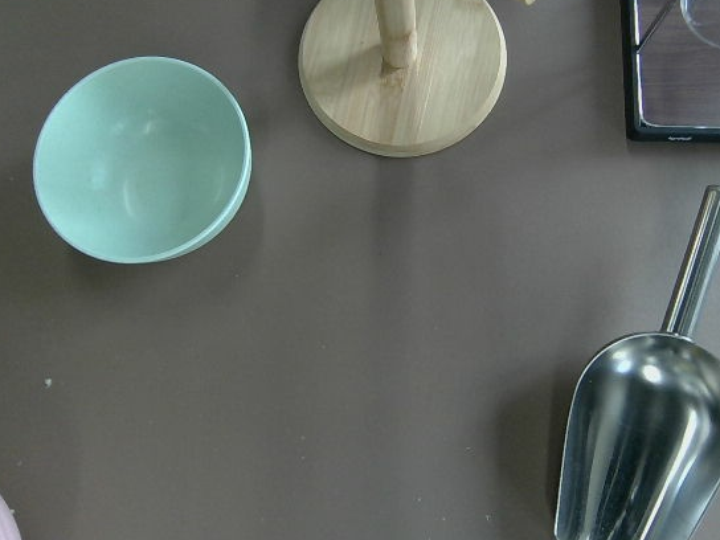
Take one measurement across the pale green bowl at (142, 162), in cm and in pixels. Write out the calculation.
Physical size: about 13.5 cm
Opposite edges: (35, 160), (250, 160)
Apparent size = 250 - 35 = 215 px
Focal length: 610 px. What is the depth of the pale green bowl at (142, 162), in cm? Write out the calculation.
Distance = focal length * physical size / apparent size = 610 * 13.5 / 215 = 38.3 cm
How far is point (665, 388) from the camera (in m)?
0.373
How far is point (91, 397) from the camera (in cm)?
40.1
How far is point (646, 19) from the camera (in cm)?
44.5
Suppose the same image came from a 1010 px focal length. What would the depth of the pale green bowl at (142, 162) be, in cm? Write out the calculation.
Distance = focal length * physical size / apparent size = 1010 * 13.5 / 215 = 63.4 cm
